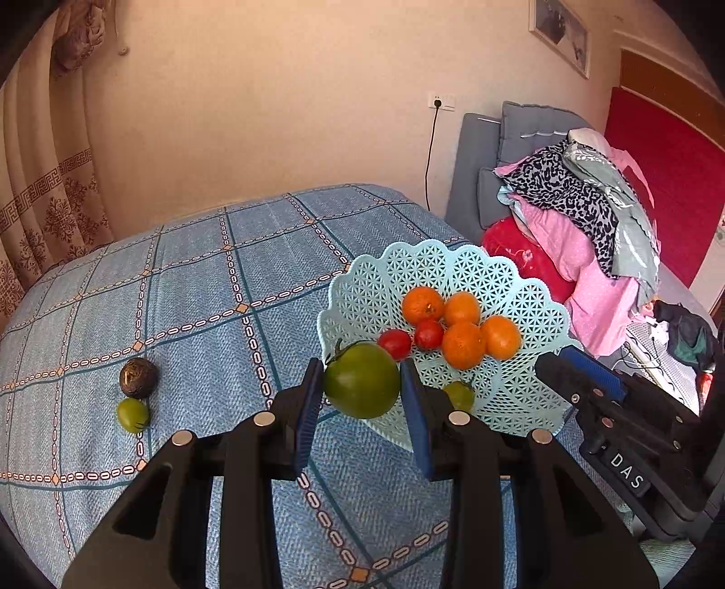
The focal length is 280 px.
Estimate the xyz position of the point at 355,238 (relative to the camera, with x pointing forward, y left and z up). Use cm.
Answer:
(35.2, 0.5, 7.6)

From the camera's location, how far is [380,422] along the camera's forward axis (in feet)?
0.46

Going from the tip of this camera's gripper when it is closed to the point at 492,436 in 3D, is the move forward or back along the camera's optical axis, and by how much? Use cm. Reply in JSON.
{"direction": "back", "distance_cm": 6.5}

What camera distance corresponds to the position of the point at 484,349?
0.21 m

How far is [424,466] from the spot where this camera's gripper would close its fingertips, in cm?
6.8

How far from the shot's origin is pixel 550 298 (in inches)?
8.58

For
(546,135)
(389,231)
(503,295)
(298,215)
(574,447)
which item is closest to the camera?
(574,447)

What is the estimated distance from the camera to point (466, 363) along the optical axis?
0.669 feet

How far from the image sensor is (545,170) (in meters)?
1.09

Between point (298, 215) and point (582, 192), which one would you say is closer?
point (298, 215)

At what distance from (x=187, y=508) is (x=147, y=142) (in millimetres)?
1137

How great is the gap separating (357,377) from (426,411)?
3.7 cm

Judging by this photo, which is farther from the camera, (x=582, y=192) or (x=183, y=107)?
(x=582, y=192)

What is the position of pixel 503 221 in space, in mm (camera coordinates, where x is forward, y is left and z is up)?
(1274, -744, 393)

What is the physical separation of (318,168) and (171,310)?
1001mm

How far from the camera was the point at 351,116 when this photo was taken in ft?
3.25

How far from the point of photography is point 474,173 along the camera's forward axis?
1.30 metres

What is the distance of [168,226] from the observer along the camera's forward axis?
395 millimetres

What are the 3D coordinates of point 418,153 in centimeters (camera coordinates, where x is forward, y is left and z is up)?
(124.2, -29.2, 71.8)

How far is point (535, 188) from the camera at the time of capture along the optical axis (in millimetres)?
1099

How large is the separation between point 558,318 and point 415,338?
135 millimetres

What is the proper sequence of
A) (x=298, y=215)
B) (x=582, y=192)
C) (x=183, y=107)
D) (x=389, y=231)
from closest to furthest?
(x=389, y=231) → (x=298, y=215) → (x=183, y=107) → (x=582, y=192)

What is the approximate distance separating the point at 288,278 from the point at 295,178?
0.92 metres

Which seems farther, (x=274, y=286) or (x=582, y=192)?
(x=582, y=192)

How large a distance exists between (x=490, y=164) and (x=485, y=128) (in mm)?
206

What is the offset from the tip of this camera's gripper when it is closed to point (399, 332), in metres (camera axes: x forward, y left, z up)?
(0.095, -0.033, 0.006)

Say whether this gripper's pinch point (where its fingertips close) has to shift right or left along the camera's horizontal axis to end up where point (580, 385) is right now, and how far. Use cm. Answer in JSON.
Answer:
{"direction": "right", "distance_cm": 11.7}
